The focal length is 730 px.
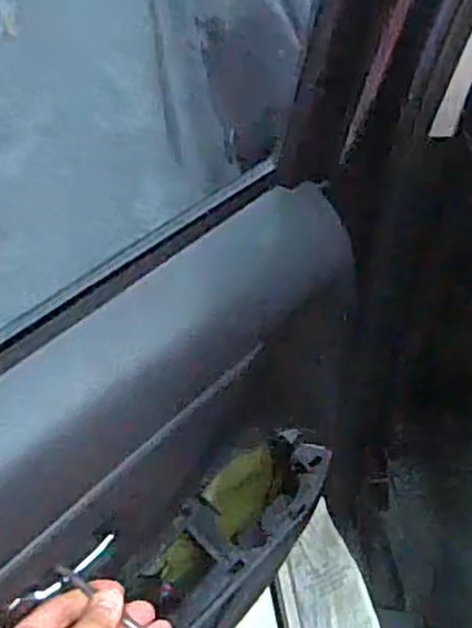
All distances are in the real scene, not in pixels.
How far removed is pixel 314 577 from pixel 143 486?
0.560 meters

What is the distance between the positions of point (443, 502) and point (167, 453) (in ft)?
1.758

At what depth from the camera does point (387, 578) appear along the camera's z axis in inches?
41.50

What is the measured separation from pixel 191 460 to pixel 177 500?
4.0 centimetres

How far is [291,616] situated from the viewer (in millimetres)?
1096

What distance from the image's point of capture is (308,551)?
1122 millimetres

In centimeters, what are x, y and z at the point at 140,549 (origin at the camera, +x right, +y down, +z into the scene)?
(-8.9, 21.6, 64.7)

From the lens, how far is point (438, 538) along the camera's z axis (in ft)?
3.341

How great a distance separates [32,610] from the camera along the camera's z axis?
18.53 inches

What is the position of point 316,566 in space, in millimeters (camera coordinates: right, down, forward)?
(126, 404, 1105)

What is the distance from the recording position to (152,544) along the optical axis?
655mm

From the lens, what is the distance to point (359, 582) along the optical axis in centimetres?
105.7

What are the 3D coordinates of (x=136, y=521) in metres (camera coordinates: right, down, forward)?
(-0.091, 0.189, 0.648)

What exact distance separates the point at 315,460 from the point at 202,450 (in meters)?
0.129

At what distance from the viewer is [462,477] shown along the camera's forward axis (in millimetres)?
1003

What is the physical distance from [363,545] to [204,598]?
498mm

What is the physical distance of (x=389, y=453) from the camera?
1088 mm
